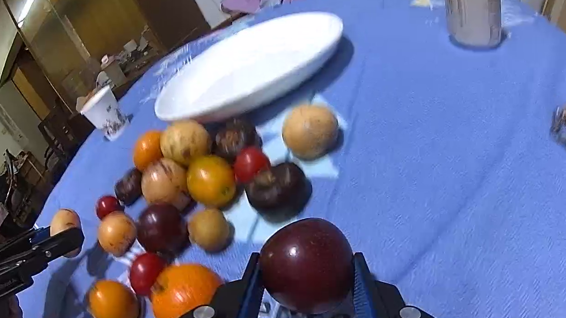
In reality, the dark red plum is 36 mm wide.
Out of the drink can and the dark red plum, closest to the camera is the dark red plum.
